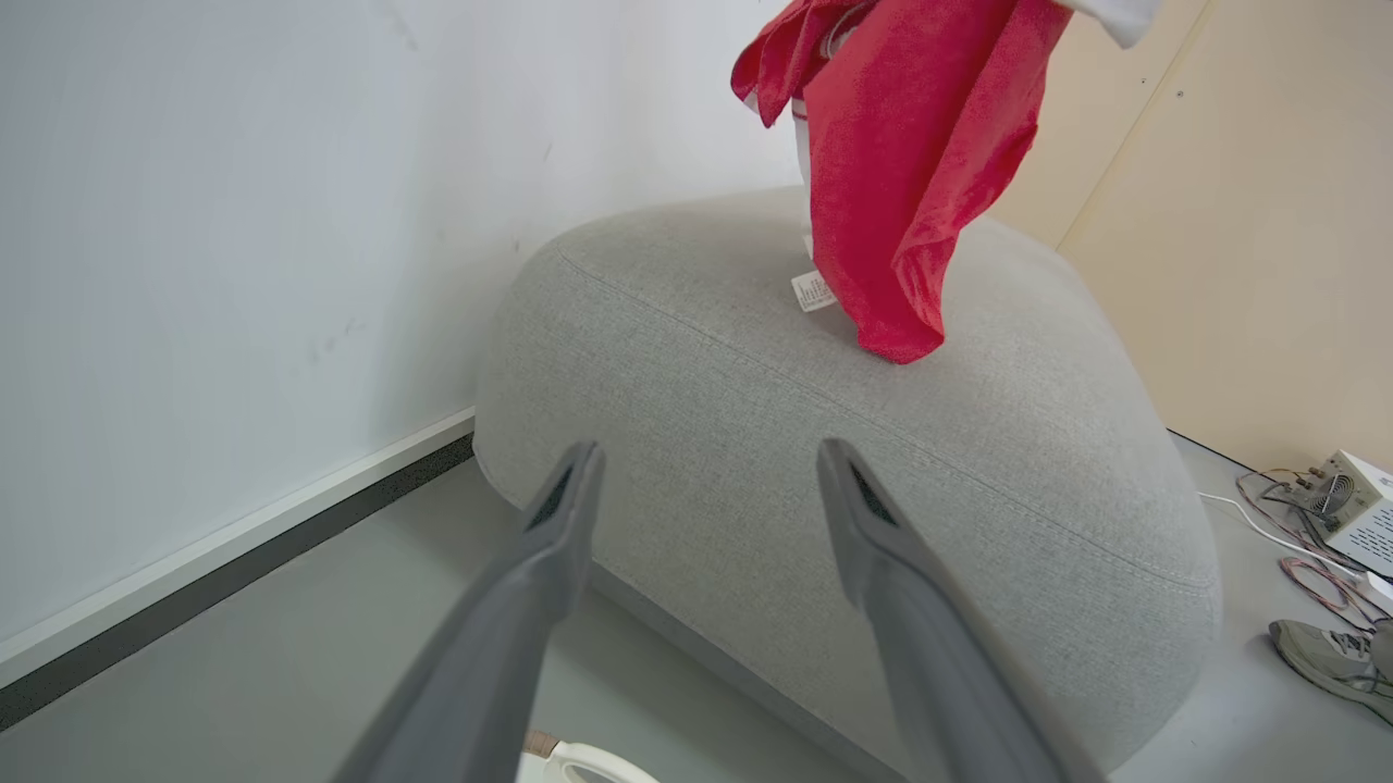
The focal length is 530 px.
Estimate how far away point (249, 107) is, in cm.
29.6
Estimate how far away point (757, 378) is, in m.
0.350
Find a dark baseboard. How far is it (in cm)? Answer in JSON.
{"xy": [224, 582], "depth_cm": 42.0}
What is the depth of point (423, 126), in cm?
39.8
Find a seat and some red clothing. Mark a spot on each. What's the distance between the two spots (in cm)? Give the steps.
Seat: pixel (763, 434), depth ≈ 34.2 cm
Red clothing: pixel (914, 185), depth ≈ 28.9 cm
Difference across the image ≈ 15.9 cm
Depth difference = 34.2 − 28.9 = 5.3 cm
Total distance = √(difference across the image² + depth difference²) = √(15.9² + 5.3²) = 16.8 cm
